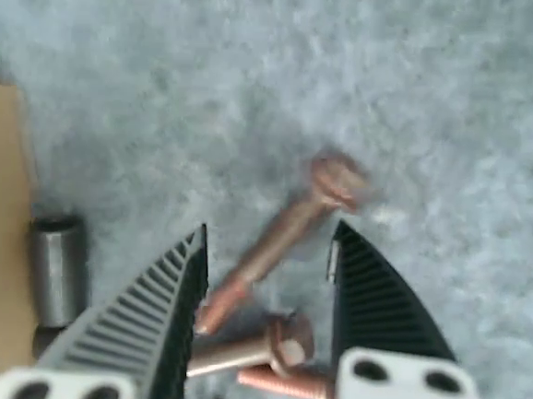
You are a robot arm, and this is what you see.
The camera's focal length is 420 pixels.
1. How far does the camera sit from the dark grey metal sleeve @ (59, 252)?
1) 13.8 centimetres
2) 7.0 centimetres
1
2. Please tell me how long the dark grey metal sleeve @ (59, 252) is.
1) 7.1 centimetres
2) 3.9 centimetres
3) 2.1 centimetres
2
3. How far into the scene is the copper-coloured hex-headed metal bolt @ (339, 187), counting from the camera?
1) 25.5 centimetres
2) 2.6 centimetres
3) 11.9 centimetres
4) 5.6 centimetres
3
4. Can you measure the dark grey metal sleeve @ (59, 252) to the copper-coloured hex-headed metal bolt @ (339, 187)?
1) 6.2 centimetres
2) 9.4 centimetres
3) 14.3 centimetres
2
